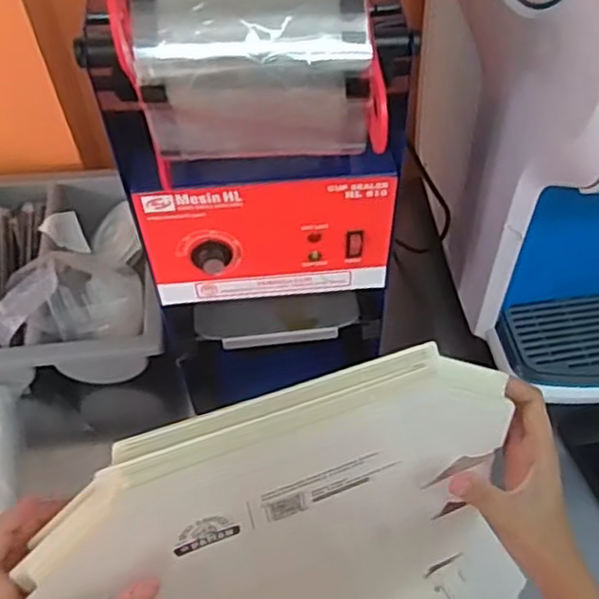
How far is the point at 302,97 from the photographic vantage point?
408mm

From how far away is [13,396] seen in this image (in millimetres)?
781

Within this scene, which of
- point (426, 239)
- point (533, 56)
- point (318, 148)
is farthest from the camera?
point (426, 239)

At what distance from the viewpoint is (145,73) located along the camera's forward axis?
0.387 m

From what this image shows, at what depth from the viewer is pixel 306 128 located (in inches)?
17.10

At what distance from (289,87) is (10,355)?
54.1cm

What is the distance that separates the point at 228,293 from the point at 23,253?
356 millimetres

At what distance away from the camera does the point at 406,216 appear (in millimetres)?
886

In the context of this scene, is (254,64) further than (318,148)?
No

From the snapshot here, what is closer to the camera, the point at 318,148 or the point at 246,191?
the point at 318,148

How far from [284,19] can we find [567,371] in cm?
48.9

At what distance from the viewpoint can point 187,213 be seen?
1.726 feet

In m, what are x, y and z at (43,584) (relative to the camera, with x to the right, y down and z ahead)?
(-0.132, 0.150, 0.363)

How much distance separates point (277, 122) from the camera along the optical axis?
0.427 meters

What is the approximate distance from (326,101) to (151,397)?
514 millimetres

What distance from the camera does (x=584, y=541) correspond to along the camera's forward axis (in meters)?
0.681

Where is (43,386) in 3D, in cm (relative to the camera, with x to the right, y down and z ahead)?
(-28.4, 10.1, 79.8)

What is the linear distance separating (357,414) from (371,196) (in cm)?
21.5

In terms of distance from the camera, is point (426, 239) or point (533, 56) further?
point (426, 239)

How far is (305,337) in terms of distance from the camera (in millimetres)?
672

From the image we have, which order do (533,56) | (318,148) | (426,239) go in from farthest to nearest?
(426,239) → (533,56) → (318,148)

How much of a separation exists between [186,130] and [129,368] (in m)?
0.449

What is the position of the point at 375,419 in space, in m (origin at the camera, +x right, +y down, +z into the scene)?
(0.044, 0.068, 0.376)
